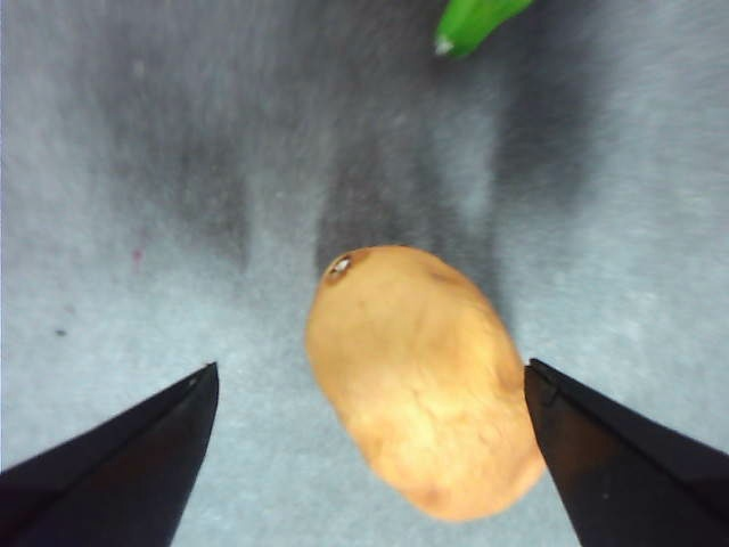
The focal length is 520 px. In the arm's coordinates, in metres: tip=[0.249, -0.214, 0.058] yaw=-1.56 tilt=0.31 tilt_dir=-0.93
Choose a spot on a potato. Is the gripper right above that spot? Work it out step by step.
Potato: pixel (416, 364)
Where the gripper would land: (372, 378)
Error right in the image ~ 0.010 m
Error up in the image ~ 0.005 m
Image right, in the arm's axes = (cos(yaw), sin(yaw)) = (cos(-1.56), sin(-1.56)) = (0.011, -1.000)
Image up, in the arm's axes = (-sin(yaw), cos(yaw)) = (1.000, 0.011)
Move = error right * image right + error up * image up = 0.010 * (0.011, -1.000) + 0.005 * (1.000, 0.011) = (0.005, -0.010) m
Goal = tip + move = (0.249, -0.214) + (0.005, -0.010) = (0.254, -0.224) m
Length of the move = sqrt(0.005**2 + (-0.010)**2) = 0.011 m
Lined up (within 0.02 m)? 0.011 < 0.02, so yes
